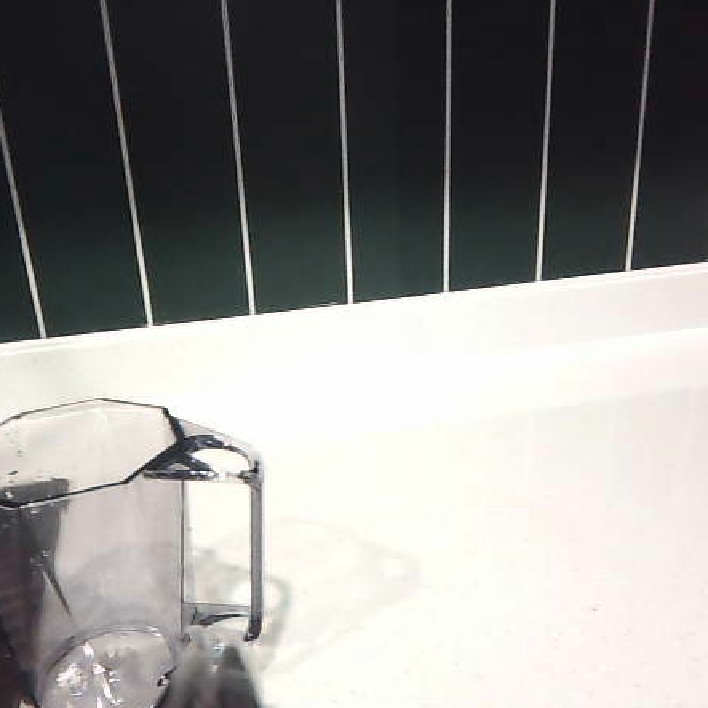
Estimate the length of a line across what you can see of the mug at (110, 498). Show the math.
Actual span ≈ 10.5 cm
Opposite edges: (73, 404), (176, 664)
Span in pixels = √((176 - 73)² + (664 - 404)²) = 280 px
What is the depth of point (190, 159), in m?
0.51
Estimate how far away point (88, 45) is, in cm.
47.4
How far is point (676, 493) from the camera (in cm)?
38.4
